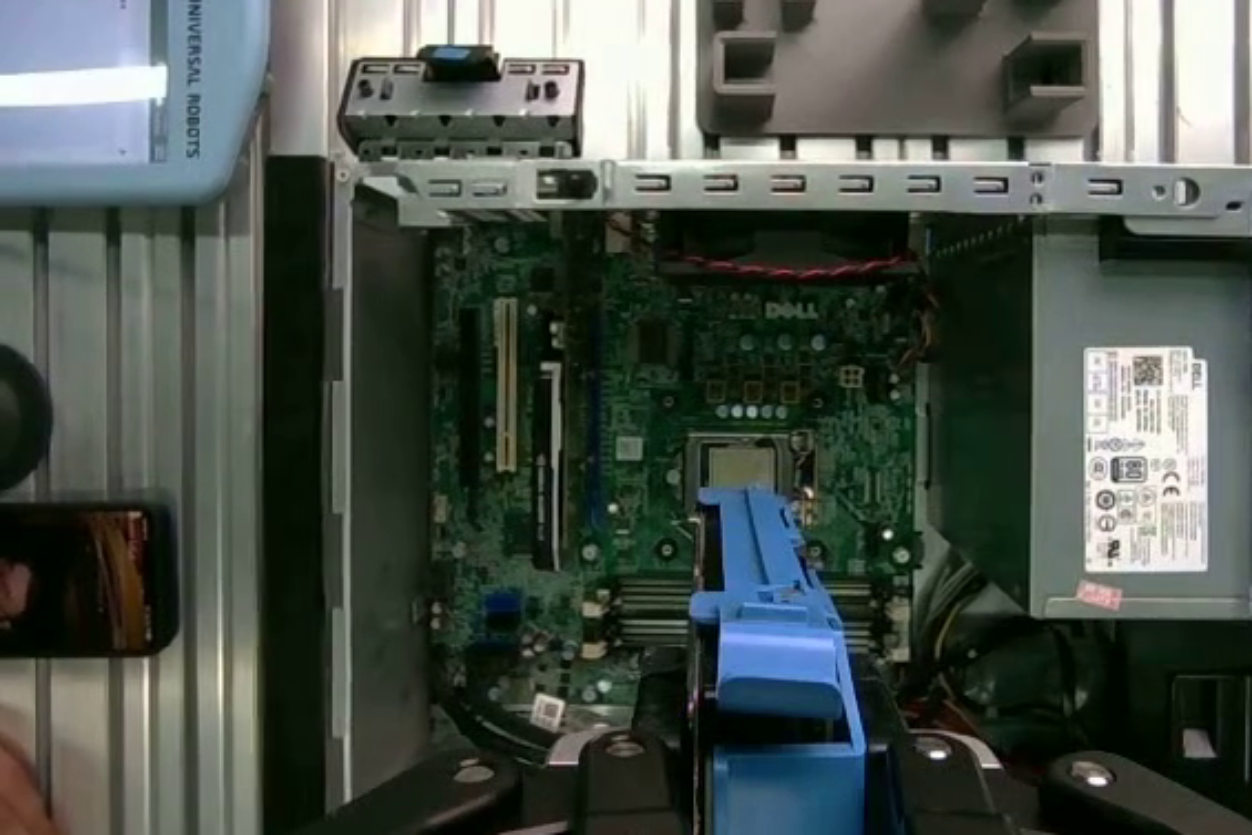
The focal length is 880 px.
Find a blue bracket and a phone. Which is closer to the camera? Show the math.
Blue bracket: at (789, 798), depth ≈ 11.1 cm
Phone: at (85, 570), depth ≈ 44.6 cm
Depths: 11.1 < 44.6
Closer to the camera: blue bracket
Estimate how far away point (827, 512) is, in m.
0.440
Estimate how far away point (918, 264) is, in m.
0.442
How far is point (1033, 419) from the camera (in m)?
0.299
